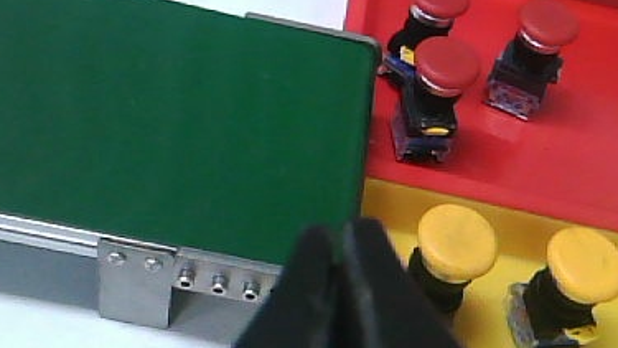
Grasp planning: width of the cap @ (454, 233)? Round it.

4 centimeters

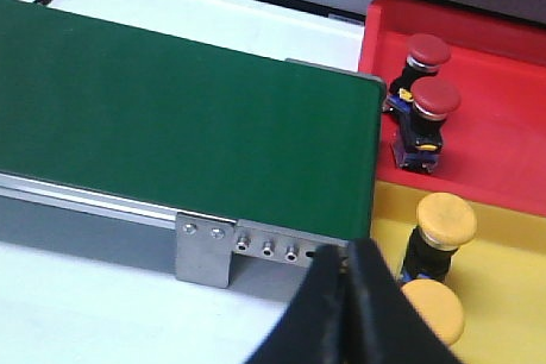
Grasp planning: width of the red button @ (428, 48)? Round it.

3 centimeters

